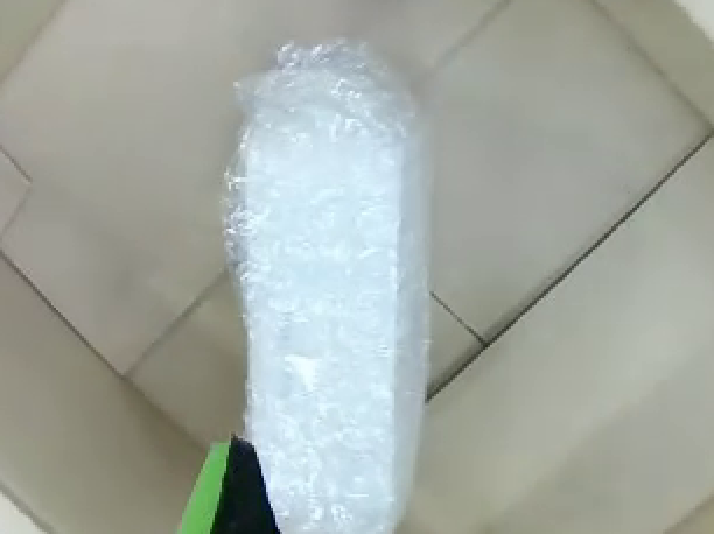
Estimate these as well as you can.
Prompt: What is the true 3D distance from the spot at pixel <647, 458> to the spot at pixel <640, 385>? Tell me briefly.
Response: Roughly 3.5 centimeters.

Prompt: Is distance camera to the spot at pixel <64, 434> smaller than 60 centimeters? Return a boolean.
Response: true

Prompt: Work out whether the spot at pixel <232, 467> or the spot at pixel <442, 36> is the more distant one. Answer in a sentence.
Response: The spot at pixel <442, 36> is farther.

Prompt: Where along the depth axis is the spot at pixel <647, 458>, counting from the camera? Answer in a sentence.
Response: The depth is 33.7 centimeters.

